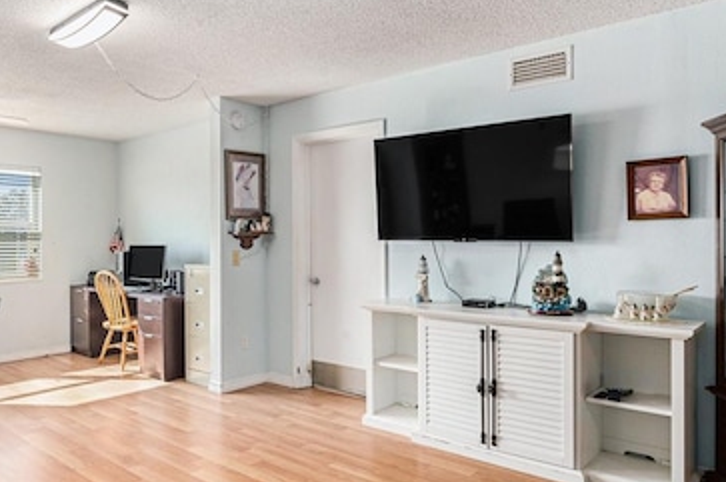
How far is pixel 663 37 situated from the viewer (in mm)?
3454

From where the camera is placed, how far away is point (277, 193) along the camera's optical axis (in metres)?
5.01

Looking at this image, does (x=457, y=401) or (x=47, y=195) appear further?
(x=47, y=195)

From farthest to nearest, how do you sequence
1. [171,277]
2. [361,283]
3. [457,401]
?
1. [171,277]
2. [361,283]
3. [457,401]

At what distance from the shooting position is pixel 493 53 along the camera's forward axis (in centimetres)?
394

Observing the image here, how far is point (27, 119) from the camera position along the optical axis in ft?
16.4

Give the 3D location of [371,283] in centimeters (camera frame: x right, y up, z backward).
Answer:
(3, -35, -468)

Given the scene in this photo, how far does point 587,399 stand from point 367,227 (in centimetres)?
207

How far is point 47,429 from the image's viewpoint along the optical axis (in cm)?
348

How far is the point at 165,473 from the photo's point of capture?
9.66 feet

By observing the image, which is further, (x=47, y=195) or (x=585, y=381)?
(x=47, y=195)

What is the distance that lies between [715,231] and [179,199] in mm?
4562

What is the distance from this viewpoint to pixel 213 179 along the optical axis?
474 cm

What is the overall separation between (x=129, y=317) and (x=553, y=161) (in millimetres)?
3980

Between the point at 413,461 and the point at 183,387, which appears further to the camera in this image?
the point at 183,387

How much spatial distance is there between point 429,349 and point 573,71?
1.90m

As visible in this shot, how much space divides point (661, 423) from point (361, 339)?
7.00 feet

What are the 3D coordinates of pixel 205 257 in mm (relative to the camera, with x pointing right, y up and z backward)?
(-1671, -167, -5621)

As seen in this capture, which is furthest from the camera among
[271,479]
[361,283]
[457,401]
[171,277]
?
[171,277]

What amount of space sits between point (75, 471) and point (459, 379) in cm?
232

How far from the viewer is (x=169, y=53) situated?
11.2ft

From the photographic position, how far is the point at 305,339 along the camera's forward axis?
4927 mm

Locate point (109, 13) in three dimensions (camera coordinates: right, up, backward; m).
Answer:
(-1.28, 1.15, -2.63)
